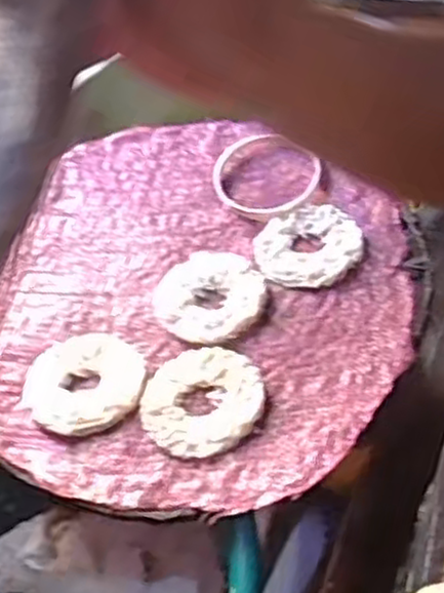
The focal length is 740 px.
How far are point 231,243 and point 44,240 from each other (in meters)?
0.159

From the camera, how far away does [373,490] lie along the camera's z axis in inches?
23.51

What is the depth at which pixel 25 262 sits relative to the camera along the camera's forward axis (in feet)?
2.060

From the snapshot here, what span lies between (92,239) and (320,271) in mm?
198

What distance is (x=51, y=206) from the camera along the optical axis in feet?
2.146

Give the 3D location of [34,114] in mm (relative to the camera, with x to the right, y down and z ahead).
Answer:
(-43, -42, 172)

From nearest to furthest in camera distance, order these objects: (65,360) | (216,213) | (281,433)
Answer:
(281,433) → (65,360) → (216,213)

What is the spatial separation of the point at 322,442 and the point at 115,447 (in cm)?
13.9

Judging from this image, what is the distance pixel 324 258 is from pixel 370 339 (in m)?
0.077

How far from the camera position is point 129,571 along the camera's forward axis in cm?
58.6

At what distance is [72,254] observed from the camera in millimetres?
626

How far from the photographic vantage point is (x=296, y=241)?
1.924 feet

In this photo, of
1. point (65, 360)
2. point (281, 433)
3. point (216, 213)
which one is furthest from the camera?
point (216, 213)

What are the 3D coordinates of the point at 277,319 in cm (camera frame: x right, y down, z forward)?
(4.1, 1.6, 55.2)

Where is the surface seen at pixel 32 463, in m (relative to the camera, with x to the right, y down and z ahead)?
(-0.124, 0.108, 0.517)

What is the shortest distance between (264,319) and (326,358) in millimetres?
58

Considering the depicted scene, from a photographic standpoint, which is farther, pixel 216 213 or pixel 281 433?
pixel 216 213

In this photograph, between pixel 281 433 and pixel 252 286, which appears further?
pixel 252 286

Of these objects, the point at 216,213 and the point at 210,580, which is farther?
the point at 216,213

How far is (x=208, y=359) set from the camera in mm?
532

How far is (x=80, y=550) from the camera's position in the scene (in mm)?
599

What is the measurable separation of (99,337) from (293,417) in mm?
164

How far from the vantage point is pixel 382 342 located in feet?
1.692
